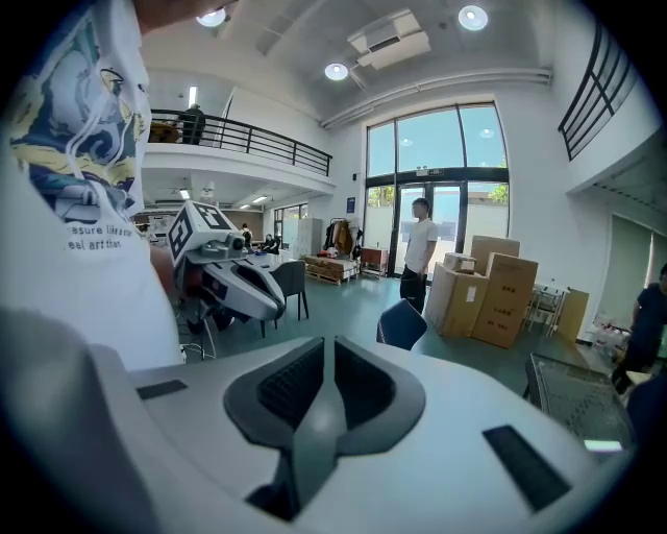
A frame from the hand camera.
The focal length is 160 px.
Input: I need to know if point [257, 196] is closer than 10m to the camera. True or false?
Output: True.
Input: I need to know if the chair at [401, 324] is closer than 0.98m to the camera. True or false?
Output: True.
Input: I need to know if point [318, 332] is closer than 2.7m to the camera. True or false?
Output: True.
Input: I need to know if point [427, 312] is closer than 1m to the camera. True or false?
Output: False.
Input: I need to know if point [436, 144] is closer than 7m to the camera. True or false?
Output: True.
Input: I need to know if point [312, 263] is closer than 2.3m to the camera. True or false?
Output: False.
